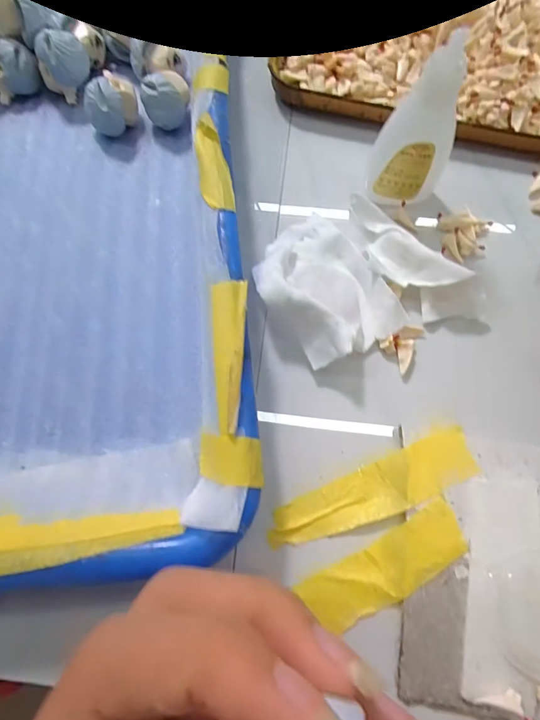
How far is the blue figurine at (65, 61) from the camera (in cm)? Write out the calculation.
Edge pixels: (54, 29), (74, 104)
Real size ≈ 4.0 cm
Size in pixels = √((74 − 54)² + (104 − 29)²) = 78 px
Focal length ≈ 390 px
Depth = focal length × real size ÷ size in pixels = 390 × 4.0 ÷ 78 = 20.0 cm
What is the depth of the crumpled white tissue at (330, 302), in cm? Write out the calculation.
Edge pixels: (282, 232), (368, 350)
Real size ≈ 6.3 cm
Size in pixels = √((368 − 282)² + (350 − 232)²) = 146 px
Depth = focal length × real size ÷ size in pixels = 390 × 6.3 ÷ 146 = 16.8 cm
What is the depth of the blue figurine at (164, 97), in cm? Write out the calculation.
Edge pixels: (165, 70), (165, 131)
Real size ≈ 3.1 cm
Size in pixels = 131 − 70 = 61 px
Depth = focal length × real size ÷ size in pixels = 390 × 3.1 ÷ 61 = 19.8 cm
